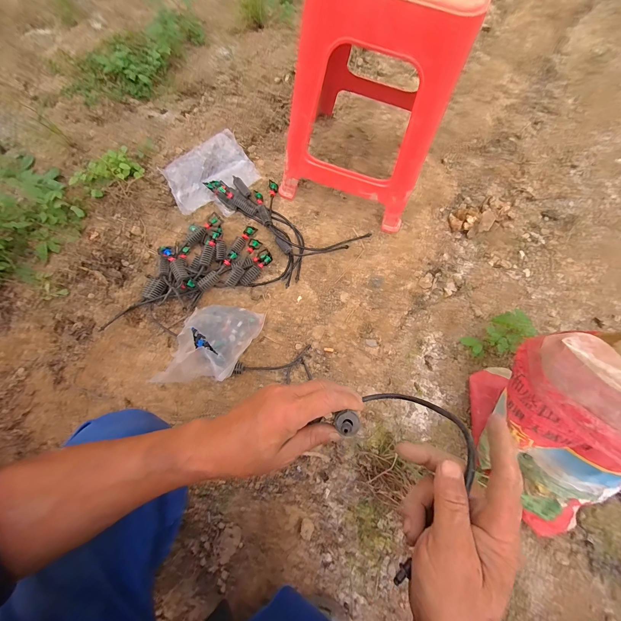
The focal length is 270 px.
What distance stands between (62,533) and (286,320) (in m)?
0.526

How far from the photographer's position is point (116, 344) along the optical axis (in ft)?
2.142

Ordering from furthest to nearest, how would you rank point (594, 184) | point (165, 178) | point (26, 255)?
point (594, 184) → point (165, 178) → point (26, 255)

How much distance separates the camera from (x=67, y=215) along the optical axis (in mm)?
695

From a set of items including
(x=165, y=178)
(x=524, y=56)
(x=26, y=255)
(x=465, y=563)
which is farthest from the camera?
(x=524, y=56)

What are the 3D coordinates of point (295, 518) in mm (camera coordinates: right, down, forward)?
(-32, 436, 566)

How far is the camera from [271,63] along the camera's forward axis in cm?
96.7

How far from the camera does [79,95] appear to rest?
895mm

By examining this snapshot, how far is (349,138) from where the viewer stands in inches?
34.54

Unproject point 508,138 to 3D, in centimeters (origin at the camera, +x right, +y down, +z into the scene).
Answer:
(68.2, -59.3, 92.9)

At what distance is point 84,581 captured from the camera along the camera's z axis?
281 mm

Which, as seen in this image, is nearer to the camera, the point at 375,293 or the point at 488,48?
the point at 375,293

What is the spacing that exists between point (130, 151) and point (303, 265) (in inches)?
24.12

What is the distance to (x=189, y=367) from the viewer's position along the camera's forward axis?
0.568 m

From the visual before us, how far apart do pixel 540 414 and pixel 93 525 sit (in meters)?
0.579

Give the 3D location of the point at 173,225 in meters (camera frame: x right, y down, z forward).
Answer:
(-0.393, -0.243, 0.773)

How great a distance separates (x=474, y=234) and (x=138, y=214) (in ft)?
3.212

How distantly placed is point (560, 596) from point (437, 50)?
1.038 metres

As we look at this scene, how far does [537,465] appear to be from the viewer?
484 mm

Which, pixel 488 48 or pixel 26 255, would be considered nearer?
pixel 26 255

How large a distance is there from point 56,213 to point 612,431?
115.2 centimetres

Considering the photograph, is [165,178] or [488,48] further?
[488,48]

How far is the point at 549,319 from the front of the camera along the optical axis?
725 mm
